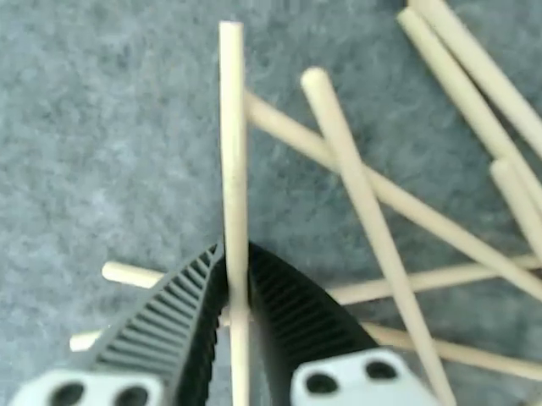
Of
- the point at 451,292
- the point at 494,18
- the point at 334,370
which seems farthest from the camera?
the point at 451,292

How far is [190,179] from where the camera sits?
123 mm

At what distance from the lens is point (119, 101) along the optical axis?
0.374ft

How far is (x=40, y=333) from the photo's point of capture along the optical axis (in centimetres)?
14.5

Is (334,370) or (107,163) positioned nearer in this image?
(334,370)

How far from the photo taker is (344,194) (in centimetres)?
12.3

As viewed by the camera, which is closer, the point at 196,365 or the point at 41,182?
the point at 196,365

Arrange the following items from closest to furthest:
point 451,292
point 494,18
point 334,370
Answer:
point 334,370
point 494,18
point 451,292

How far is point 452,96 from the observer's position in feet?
0.363

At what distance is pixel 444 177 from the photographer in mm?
122

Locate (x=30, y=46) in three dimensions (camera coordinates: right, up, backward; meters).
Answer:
(-0.068, 0.045, -0.108)

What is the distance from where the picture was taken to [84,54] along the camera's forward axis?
0.109 meters

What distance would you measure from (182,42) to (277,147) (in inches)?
1.57

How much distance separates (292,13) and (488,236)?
0.095 m

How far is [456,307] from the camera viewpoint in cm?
13.6

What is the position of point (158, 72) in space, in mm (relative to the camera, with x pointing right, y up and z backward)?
(-32, 39, -110)

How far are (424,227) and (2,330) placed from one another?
157 millimetres

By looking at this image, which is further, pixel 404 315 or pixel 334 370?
pixel 404 315

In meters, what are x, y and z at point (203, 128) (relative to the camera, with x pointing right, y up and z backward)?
(-0.020, 0.024, -0.117)

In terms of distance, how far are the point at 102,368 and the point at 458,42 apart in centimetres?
11.9

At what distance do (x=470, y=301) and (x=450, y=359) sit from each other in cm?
2.4

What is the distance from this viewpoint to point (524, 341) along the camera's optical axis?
139 mm

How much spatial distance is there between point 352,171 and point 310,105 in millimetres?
23
